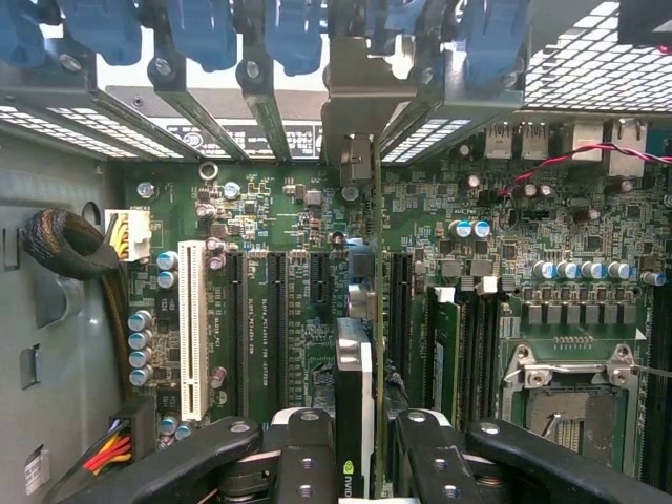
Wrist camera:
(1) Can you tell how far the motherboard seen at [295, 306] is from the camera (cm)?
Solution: roughly 20.9 centimetres
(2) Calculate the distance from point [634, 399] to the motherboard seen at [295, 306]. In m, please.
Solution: roughly 0.191 metres
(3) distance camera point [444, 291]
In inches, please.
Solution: roughly 7.6 inches
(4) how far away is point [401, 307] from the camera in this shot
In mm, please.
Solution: roughly 206 millimetres
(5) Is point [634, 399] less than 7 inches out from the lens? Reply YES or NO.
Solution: NO
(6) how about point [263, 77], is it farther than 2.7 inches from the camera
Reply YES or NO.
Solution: YES
